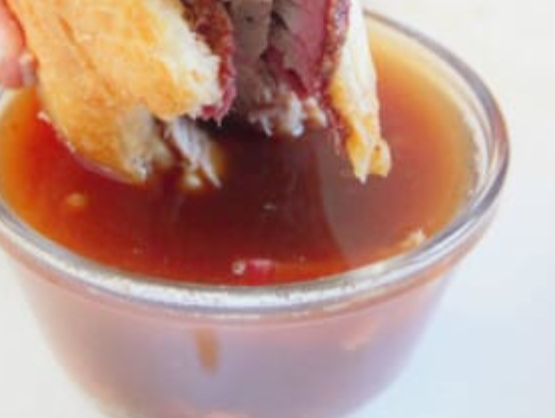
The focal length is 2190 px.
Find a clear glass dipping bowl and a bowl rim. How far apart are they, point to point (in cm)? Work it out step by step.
Clear glass dipping bowl: pixel (244, 327), depth ~ 37.9 cm
Bowl rim: pixel (262, 295), depth ~ 37.5 cm
Offset across the image ~ 0.7 cm
Depth offset = 37.9 - 37.5 = 0.4 cm
Straight-line distance = sqrt(offset across the image**2 + depth offset**2) = sqrt(0.7**2 + 0.4**2) = 0.8 cm
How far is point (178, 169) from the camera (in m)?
0.41
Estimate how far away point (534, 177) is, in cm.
48.2
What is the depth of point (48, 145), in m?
0.42
